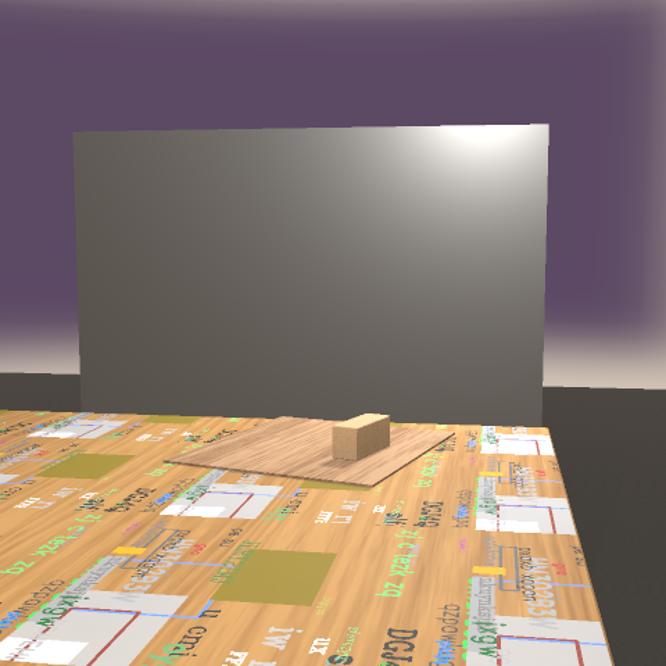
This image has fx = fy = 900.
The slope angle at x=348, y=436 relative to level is 90 deg.
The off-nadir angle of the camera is 84 deg.
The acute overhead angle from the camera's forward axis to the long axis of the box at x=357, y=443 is 30 deg.
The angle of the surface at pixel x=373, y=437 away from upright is 0 deg.
